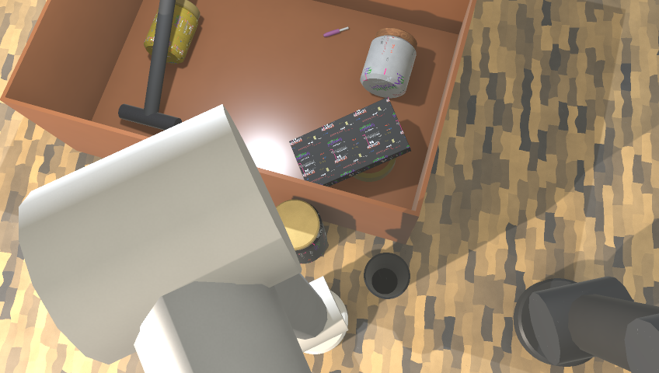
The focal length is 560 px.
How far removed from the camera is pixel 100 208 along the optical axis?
20.0 cm

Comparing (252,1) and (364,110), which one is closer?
(364,110)

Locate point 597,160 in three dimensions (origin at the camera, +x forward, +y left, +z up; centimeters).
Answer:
(94.2, -44.8, 4.4)

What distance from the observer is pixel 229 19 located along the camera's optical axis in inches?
41.19

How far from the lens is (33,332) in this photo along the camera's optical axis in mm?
919

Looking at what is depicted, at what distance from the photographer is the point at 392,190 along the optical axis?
3.099 ft

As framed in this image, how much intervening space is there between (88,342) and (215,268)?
53 millimetres

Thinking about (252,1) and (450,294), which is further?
(252,1)

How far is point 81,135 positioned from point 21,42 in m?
0.351

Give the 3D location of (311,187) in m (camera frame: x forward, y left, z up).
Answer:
(0.734, 0.024, -0.002)

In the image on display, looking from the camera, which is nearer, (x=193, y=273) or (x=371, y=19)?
(x=193, y=273)

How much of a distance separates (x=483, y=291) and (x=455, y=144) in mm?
248

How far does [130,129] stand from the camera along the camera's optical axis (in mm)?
1000

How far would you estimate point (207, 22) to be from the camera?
104.7 cm

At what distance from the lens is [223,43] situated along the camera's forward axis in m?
1.034

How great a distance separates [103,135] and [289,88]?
335 mm

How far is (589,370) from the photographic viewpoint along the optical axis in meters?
0.858
